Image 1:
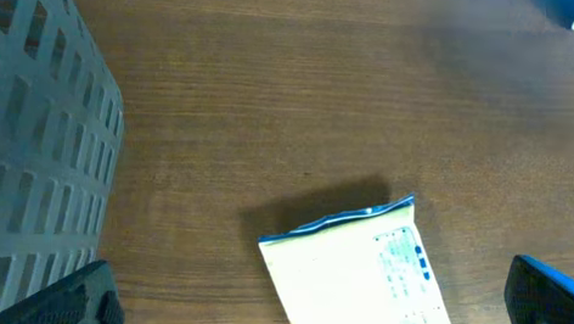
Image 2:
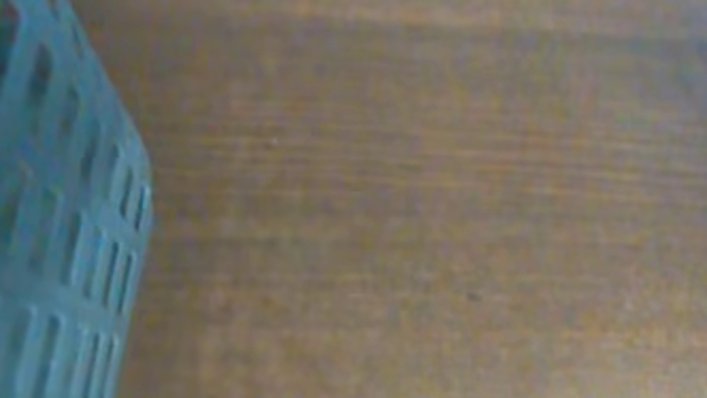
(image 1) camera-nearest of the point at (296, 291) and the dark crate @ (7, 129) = the dark crate @ (7, 129)
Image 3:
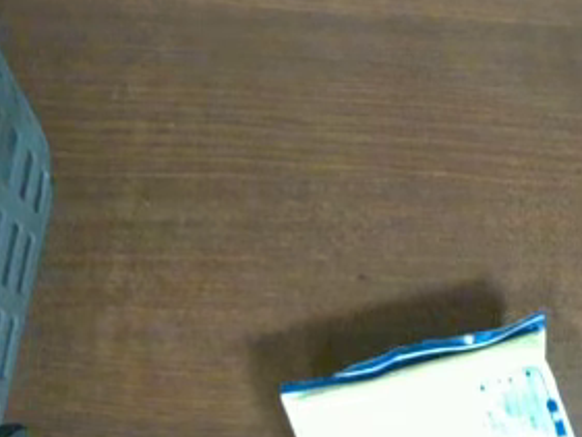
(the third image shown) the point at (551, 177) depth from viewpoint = 37.4 cm
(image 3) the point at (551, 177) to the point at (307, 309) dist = 15.9 cm
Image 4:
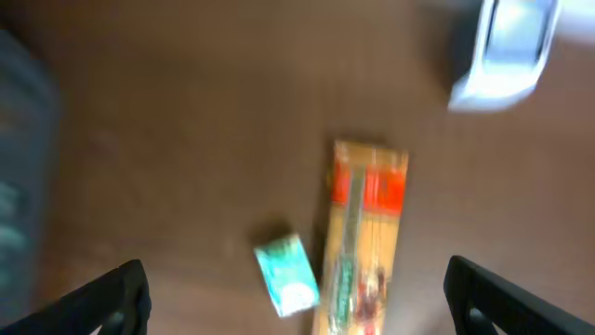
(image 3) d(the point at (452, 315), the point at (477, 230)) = 5.0 cm
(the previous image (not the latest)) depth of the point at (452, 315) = 35.5 cm
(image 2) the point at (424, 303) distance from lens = 35.8 cm
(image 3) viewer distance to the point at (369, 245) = 36.7 cm
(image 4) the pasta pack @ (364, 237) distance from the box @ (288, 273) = 9.2 cm
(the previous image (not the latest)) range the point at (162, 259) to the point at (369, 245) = 11.1 cm
